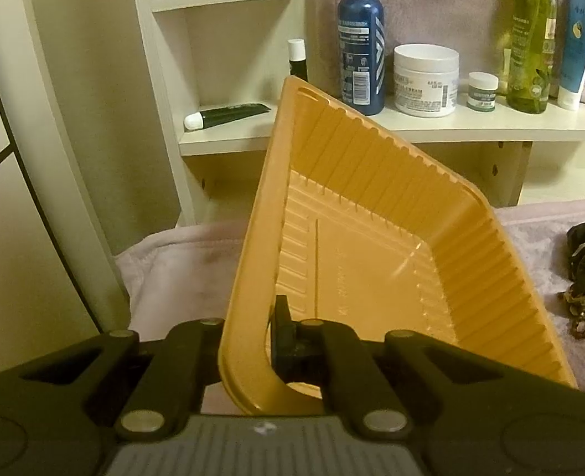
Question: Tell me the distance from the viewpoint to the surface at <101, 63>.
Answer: 38.7 cm

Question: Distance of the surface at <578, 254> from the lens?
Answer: 29.6 cm

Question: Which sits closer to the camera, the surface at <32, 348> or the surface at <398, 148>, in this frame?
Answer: the surface at <398, 148>

